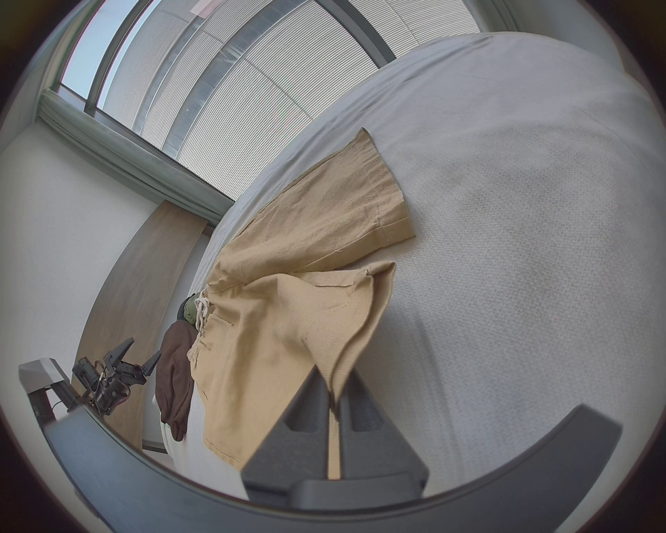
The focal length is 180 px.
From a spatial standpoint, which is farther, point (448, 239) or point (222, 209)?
point (222, 209)

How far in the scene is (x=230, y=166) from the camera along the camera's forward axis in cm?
105.8

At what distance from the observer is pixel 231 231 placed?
55.2 centimetres

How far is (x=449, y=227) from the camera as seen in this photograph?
10.0 centimetres

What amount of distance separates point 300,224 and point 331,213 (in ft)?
0.182

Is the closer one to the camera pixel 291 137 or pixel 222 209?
pixel 291 137

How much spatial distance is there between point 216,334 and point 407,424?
34.7 centimetres

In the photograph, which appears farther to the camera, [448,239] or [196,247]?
[196,247]

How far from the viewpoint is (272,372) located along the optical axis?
14.4cm

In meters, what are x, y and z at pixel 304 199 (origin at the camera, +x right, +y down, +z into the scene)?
(-0.042, -0.100, 0.259)

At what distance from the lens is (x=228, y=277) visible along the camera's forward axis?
232mm

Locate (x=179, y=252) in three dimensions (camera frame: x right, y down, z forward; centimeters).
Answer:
(-99.3, -8.9, 95.2)

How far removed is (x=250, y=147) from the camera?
39.21 inches

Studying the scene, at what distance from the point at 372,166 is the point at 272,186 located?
38.6cm

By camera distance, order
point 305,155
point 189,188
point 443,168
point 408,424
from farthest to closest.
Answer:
point 189,188 → point 305,155 → point 443,168 → point 408,424

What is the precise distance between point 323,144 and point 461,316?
413 mm

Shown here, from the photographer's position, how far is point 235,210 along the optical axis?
0.910m

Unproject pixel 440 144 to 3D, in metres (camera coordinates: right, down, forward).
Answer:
(0.098, -0.111, 0.130)

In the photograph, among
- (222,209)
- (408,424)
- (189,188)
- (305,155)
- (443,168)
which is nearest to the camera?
(408,424)

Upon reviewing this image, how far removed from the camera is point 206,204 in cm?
110.5

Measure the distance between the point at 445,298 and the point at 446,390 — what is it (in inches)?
1.83

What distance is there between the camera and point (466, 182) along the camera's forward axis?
0.330 feet

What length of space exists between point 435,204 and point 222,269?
0.270 metres
